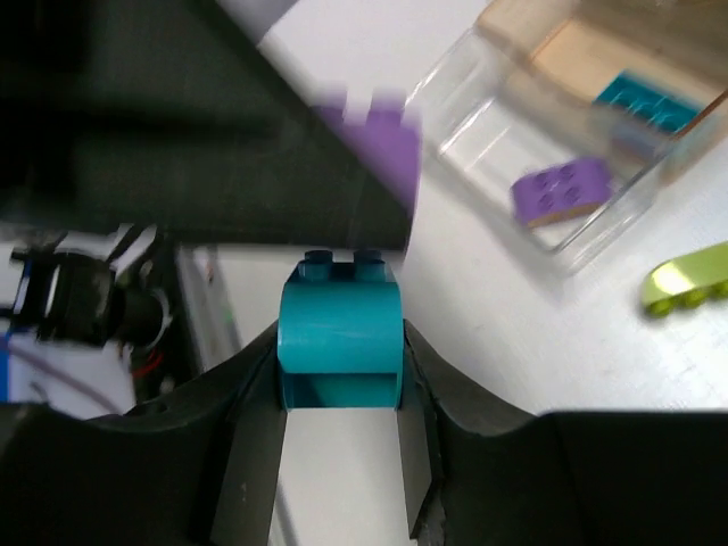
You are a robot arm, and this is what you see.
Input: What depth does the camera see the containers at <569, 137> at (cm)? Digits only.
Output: 31.4
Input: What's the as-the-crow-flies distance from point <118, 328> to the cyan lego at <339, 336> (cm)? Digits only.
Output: 38.9
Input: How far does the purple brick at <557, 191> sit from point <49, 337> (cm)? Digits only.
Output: 41.0
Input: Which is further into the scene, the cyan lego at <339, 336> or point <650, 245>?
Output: point <650, 245>
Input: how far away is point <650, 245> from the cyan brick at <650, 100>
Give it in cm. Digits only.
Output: 8.9
